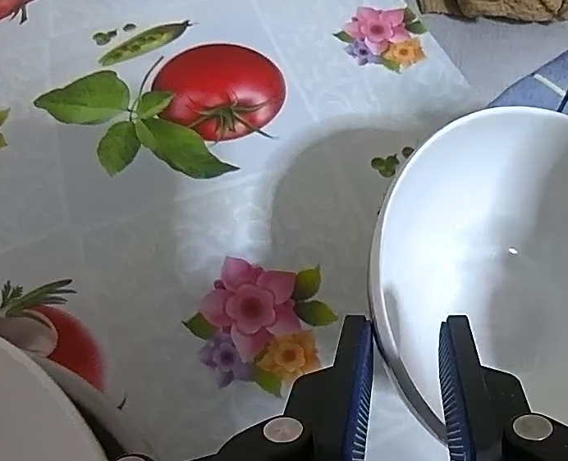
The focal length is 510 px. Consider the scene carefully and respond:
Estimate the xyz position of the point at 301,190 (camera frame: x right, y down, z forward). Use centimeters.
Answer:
(0.8, -1.8, 22.5)

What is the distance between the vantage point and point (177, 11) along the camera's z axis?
0.274m

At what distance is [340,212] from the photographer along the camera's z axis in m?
0.222

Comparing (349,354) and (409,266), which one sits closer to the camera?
(349,354)

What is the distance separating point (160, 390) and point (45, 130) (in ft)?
0.444

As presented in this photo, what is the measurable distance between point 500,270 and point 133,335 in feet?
0.457

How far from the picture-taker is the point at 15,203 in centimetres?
20.8

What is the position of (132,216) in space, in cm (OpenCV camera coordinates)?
(-6.6, -0.5, 21.2)

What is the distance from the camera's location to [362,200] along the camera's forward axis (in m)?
0.226

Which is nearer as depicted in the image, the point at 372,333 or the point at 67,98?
the point at 372,333

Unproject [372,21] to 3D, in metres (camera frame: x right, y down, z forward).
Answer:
(0.050, -0.127, 0.285)

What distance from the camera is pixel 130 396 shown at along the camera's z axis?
0.584 ft

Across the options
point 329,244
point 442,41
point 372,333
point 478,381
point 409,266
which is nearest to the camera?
point 478,381

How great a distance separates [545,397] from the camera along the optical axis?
14.4 cm

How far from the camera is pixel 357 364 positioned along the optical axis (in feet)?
0.326

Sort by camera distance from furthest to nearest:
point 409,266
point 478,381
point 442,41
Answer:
point 442,41 → point 409,266 → point 478,381

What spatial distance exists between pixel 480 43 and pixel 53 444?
0.561m

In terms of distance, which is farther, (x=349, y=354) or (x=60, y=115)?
(x=60, y=115)

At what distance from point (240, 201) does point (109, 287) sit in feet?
0.222

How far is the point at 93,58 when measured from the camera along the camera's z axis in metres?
0.251

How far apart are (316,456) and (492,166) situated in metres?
0.114

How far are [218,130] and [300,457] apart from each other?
0.182 meters

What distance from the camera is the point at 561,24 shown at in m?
0.546
